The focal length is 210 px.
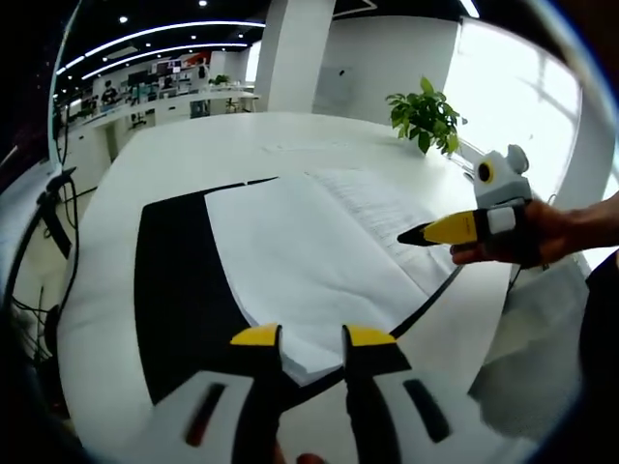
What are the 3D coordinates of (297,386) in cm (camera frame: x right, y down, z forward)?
(-1.1, 12.2, 12.8)

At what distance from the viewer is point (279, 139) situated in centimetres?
55.8

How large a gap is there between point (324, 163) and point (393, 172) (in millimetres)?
203

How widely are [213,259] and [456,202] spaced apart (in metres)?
0.60

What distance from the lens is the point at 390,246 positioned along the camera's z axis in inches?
10.35

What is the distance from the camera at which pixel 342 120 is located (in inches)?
41.68

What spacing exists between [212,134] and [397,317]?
0.67 meters

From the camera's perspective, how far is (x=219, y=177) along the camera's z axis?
0.34m

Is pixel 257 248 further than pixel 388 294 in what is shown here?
Yes

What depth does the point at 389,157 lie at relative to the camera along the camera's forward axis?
63.4cm

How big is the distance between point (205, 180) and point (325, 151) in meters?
0.33

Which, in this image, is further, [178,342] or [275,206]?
[275,206]

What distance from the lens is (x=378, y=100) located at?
2.29m

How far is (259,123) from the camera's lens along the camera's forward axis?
27.64 inches

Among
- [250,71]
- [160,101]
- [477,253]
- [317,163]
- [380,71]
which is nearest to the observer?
[477,253]

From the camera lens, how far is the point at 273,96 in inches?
89.10

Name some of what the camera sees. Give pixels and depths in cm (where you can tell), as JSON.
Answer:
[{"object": "potted plant", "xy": [425, 113], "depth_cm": 68.6}, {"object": "bright window", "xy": [521, 105]}, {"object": "open folder", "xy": [175, 289], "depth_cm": 16.8}, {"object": "white column", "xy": [290, 53]}]

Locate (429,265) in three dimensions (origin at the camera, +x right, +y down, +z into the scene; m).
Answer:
(0.163, 0.046, 0.245)
